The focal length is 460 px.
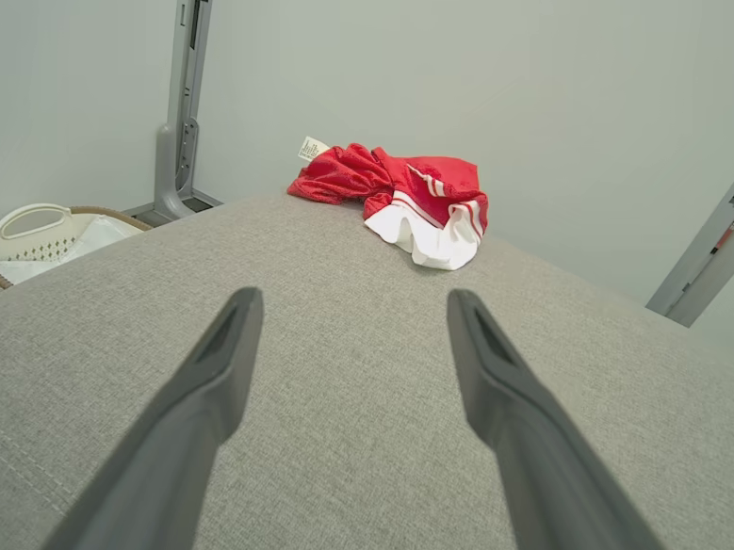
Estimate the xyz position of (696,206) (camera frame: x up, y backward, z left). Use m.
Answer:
(0.104, -0.715, -0.504)

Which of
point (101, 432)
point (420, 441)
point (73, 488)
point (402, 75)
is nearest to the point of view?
point (73, 488)

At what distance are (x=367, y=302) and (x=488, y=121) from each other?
0.557 metres

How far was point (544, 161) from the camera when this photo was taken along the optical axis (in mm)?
772

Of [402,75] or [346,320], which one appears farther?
[402,75]

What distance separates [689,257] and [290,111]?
2.452 feet

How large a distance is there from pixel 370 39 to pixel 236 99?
31.6 cm

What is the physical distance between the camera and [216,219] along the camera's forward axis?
1.357 ft

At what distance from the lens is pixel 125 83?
757 millimetres

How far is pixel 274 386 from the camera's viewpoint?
259 mm

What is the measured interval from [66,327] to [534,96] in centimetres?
73.0

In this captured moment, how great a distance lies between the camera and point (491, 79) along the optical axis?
757 millimetres

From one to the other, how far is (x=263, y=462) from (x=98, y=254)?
211mm

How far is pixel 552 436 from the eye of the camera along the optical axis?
7.0 centimetres

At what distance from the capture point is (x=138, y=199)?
0.893 metres

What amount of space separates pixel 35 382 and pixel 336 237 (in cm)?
26.4

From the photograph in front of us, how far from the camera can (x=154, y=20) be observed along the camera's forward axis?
758 millimetres

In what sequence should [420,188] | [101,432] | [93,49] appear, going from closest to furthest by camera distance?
[101,432], [420,188], [93,49]

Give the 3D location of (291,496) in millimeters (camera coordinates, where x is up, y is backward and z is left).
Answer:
(-106, -215, 36)

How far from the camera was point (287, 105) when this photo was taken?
0.908m

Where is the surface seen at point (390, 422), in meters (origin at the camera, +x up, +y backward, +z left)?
(-0.084, -0.260, -0.014)

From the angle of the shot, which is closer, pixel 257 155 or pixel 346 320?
pixel 346 320

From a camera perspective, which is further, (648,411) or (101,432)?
(648,411)
